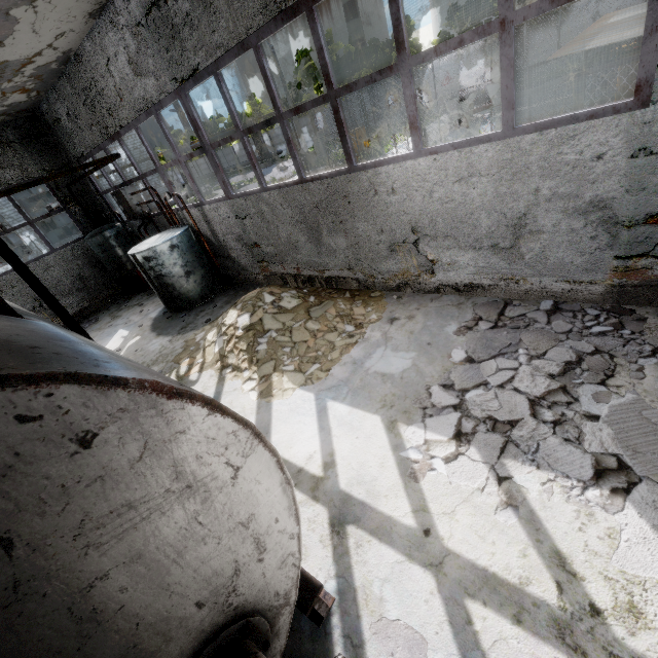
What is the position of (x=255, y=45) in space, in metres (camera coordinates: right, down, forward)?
(-1.28, -4.93, 5.73)

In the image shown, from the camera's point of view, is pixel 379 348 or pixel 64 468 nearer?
pixel 64 468

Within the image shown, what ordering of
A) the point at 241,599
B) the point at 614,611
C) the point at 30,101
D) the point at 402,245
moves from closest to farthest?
the point at 241,599, the point at 614,611, the point at 402,245, the point at 30,101

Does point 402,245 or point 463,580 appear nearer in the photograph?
point 463,580

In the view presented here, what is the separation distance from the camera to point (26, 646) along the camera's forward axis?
1348 millimetres

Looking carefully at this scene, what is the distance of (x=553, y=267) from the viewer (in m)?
5.14

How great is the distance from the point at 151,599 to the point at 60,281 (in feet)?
51.0

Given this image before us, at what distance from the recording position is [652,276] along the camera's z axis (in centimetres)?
449

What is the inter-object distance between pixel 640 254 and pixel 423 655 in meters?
5.29

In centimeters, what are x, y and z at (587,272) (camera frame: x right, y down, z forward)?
(386, -84, 491)

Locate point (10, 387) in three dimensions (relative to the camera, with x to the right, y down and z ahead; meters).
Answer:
(-1.18, 0.21, 1.22)

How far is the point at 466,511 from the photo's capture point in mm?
3385

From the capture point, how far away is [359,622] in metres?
2.95

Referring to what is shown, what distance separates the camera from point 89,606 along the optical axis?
4.96 feet

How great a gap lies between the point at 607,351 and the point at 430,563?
3559mm

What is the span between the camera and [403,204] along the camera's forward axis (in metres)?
5.92

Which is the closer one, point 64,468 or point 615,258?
point 64,468

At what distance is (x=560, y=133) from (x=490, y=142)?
0.82 meters

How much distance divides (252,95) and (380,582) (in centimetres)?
5879

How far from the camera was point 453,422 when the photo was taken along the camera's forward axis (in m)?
4.25

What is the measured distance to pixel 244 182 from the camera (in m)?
34.4

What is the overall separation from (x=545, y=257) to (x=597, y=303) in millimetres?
1067

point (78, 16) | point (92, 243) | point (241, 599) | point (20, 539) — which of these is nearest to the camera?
point (20, 539)
